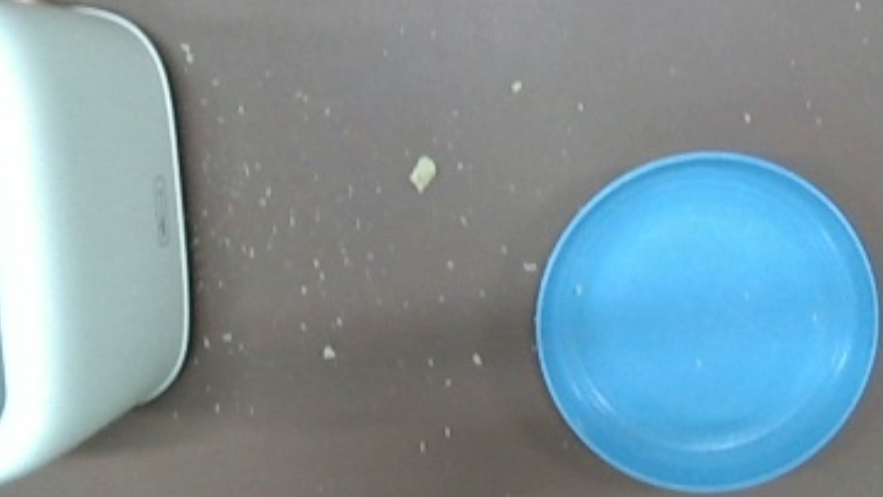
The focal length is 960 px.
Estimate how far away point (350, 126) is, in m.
0.561
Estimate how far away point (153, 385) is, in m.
0.528
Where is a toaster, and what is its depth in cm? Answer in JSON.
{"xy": [8, 119], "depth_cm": 40.2}
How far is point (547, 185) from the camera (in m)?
0.565
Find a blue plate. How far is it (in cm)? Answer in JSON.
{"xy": [707, 311], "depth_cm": 56.6}
